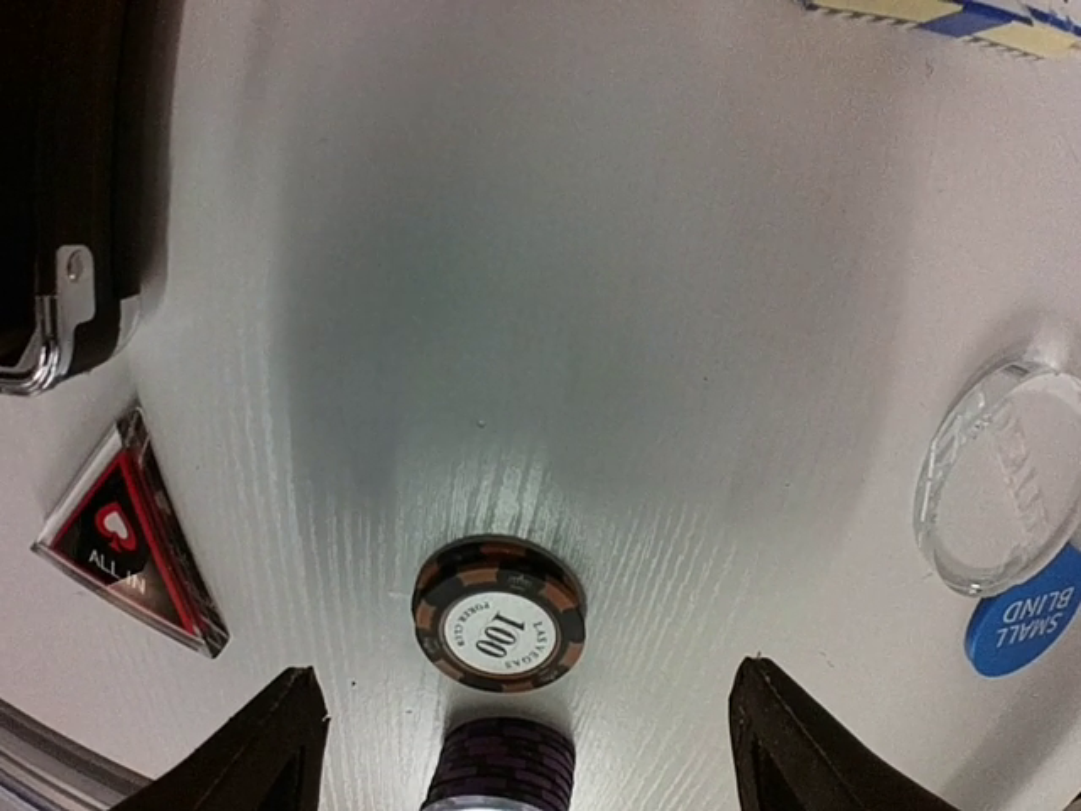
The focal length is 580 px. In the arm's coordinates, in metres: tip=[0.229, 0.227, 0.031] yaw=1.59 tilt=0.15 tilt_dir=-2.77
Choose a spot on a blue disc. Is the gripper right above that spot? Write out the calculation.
Blue disc: pixel (1000, 632)
Spot straight below the gripper: (531, 598)
Offset right in the picture ≈ 0.143 m
Offset up in the picture ≈ -0.030 m
Picture right, in the arm's axes = (cos(yaw), sin(yaw)) = (cos(1.59), sin(1.59)) = (-0.019, 1.000)
Picture up, in the arm's axes = (-sin(yaw), cos(yaw)) = (-1.000, -0.019)
Move = offset right * picture right + offset up * picture up = 0.143 * (-0.019, 1.000) + (-0.030) * (-1.000, -0.019) = (0.027, 0.144) m
Target = tip + move = (0.229, 0.227) + (0.027, 0.144) = (0.256, 0.371) m
Distance to move = sqrt(0.027^2 + 0.144^2) = 0.147 m
Lined up (within 0.02 m)? 0.147 >= 0.02, so no
